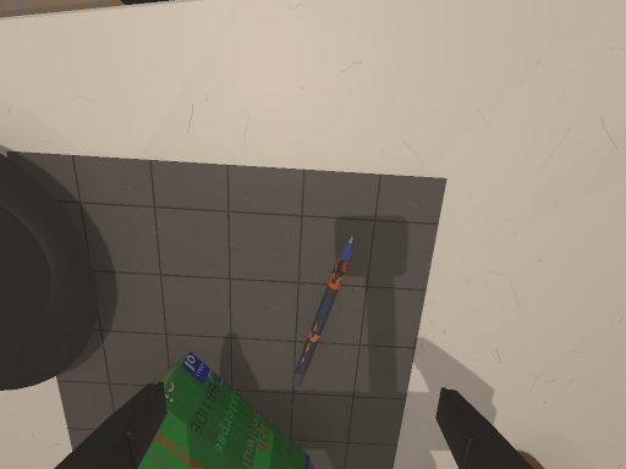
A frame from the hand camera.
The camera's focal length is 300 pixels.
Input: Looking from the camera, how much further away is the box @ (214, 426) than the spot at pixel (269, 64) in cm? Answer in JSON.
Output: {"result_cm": 2.4}
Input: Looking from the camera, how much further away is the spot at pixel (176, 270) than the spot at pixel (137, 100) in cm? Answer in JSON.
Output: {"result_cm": 2.5}
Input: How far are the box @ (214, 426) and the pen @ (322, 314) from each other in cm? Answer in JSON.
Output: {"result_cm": 9.1}
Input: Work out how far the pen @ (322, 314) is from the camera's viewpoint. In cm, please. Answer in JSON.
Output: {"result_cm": 18.5}
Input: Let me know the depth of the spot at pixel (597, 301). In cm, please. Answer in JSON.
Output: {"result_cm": 19.1}
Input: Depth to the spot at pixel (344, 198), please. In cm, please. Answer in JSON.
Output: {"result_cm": 17.1}
